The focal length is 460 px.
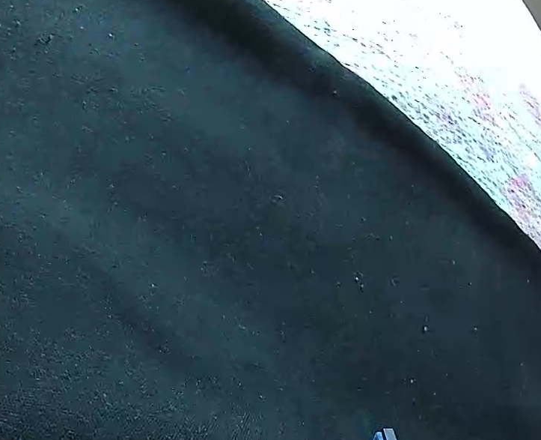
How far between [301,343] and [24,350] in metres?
0.068

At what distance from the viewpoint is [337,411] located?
109 millimetres

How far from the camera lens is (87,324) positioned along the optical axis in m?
0.083

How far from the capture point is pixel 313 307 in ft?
0.400

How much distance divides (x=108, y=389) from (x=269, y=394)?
38 mm

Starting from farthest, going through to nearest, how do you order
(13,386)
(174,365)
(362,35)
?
(362,35) > (174,365) > (13,386)

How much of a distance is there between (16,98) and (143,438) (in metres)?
0.083

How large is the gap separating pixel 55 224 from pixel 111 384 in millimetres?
35

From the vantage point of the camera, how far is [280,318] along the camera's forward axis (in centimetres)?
11.4

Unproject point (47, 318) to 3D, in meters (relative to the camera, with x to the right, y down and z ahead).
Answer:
(-0.043, 0.016, 0.078)

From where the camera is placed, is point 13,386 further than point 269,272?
No

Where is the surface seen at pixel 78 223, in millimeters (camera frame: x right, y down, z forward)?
(-41, -1, 92)

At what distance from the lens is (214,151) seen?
4.90 inches

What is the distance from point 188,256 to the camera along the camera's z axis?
10.5 cm

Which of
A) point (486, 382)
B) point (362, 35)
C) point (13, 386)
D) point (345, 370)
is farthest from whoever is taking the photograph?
point (362, 35)

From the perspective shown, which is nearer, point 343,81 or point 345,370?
point 345,370

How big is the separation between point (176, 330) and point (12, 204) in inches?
1.76

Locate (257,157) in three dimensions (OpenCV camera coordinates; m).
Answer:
(-0.004, -0.018, 0.133)

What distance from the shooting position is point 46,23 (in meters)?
0.112

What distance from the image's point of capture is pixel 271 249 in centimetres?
12.2

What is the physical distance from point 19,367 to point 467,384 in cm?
14.3

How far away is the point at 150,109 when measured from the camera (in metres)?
0.118

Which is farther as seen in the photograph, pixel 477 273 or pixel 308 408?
pixel 477 273
